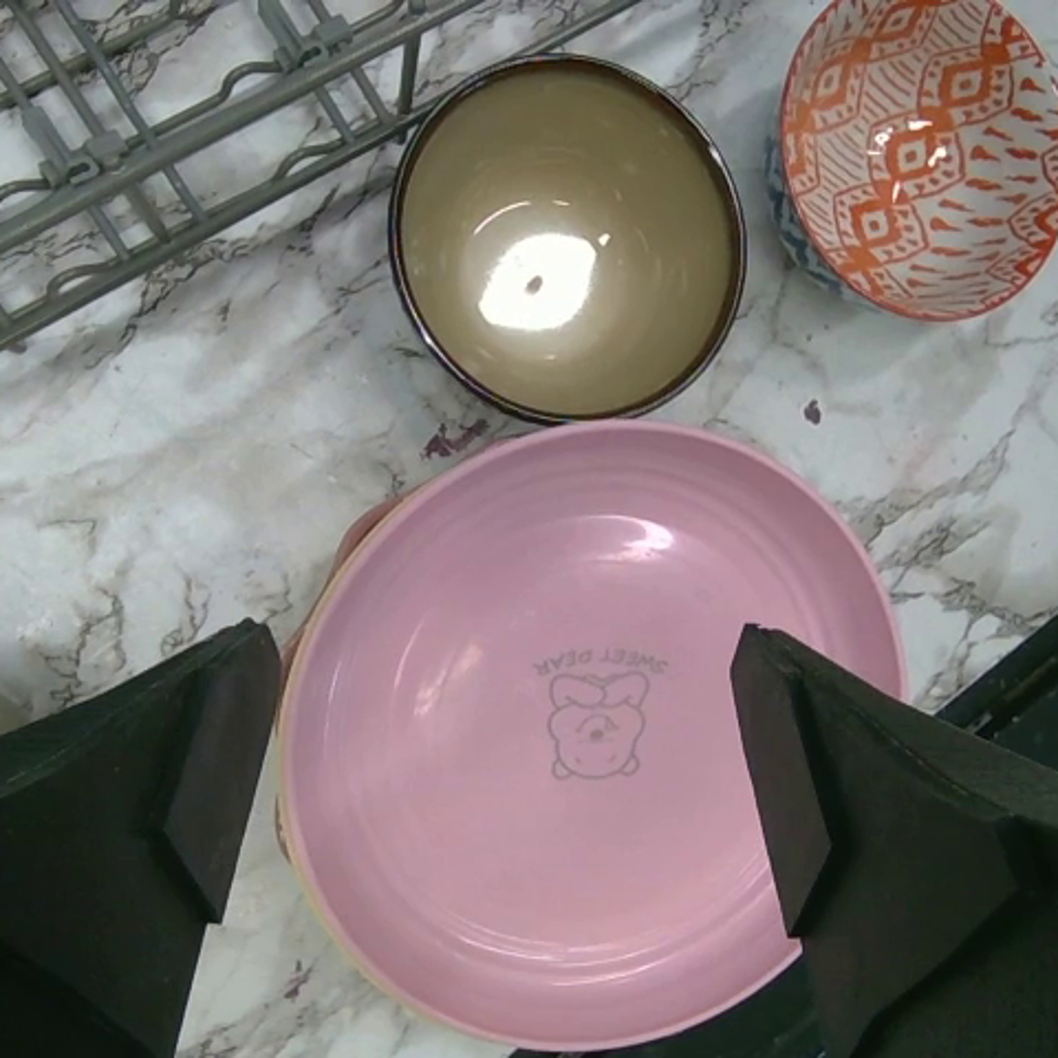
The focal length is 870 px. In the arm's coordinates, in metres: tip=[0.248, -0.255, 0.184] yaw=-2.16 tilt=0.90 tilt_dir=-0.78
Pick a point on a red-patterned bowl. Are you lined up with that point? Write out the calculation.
Red-patterned bowl: pixel (924, 122)
Going straight down, the gripper lands at: (428, 605)
Error right in the picture ≈ 0.197 m
Error up in the picture ≈ 0.184 m
Picture right, in the arm's axes = (cos(yaw), sin(yaw)) = (cos(-2.16), sin(-2.16)) = (-0.556, -0.831)
Picture up, in the arm's axes = (-sin(yaw), cos(yaw)) = (0.831, -0.556)
Move = error right × picture right + error up × picture up = 0.197 × (-0.556, -0.831) + 0.184 × (0.831, -0.556) = (0.043, -0.266) m
New position = tip + move = (0.248, -0.255) + (0.043, -0.266) = (0.291, -0.521) m
Distance to move = √(0.043² + (-0.266)²) = 0.269 m
Lined up (within 0.02 m)? 0.269 ≥ 0.02, so no
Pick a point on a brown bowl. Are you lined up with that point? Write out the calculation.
Brown bowl: pixel (567, 236)
Going straight down, the gripper lands at: (428, 605)
Error right in the picture ≈ 0.053 m
Error up in the picture ≈ 0.129 m
Picture right, in the arm's axes = (cos(yaw), sin(yaw)) = (cos(-2.16), sin(-2.16)) = (-0.556, -0.831)
Picture up, in the arm's axes = (-sin(yaw), cos(yaw)) = (0.831, -0.556)
Move = error right × picture right + error up × picture up = 0.053 × (-0.556, -0.831) + 0.129 × (0.831, -0.556) = (0.078, -0.116) m
New position = tip + move = (0.248, -0.255) + (0.078, -0.116) = (0.326, -0.371) m
Distance to move = √(0.078² + (-0.116)²) = 0.140 m
Lined up (within 0.02 m)? 0.140 ≥ 0.02, so no
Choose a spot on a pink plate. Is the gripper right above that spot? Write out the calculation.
Pink plate: pixel (519, 805)
Going straight down, the gripper lands at: (428, 605)
Error right in the picture ≈ 0.030 m
Error up in the picture ≈ -0.067 m
Picture right, in the arm's axes = (cos(yaw), sin(yaw)) = (cos(-2.16), sin(-2.16)) = (-0.556, -0.831)
Picture up, in the arm's axes = (-sin(yaw), cos(yaw)) = (0.831, -0.556)
Move = error right × picture right + error up × picture up = 0.030 × (-0.556, -0.831) + (-0.067) × (0.831, -0.556) = (-0.072, 0.012) m
New position = tip + move = (0.248, -0.255) + (-0.072, 0.012) = (0.176, -0.243) m
Distance to move = √((-0.072)² + 0.012²) = 0.073 m
Lined up (within 0.02 m)? 0.073 ≥ 0.02, so no
